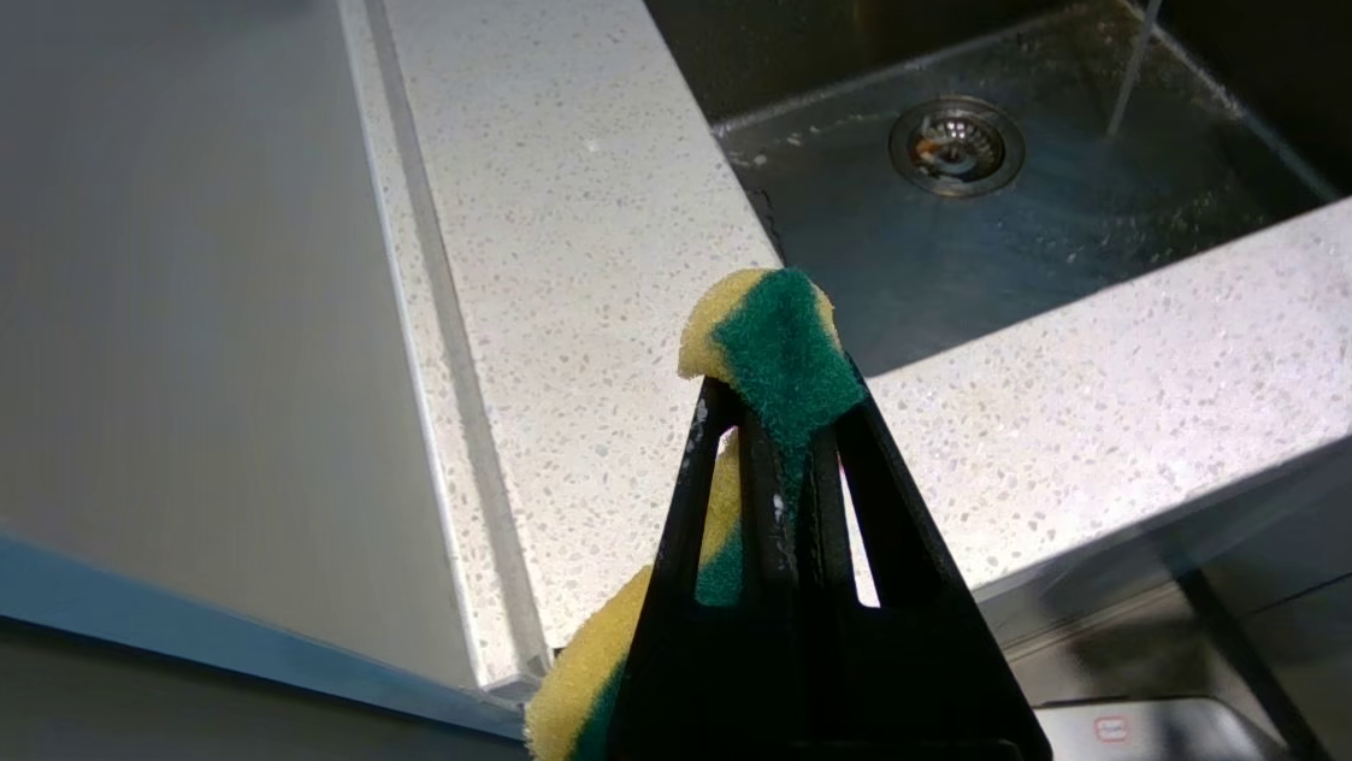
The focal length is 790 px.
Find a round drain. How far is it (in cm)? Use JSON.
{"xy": [957, 145], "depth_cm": 67.4}
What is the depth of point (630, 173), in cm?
42.1
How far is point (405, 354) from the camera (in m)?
0.322
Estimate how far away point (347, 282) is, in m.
0.287
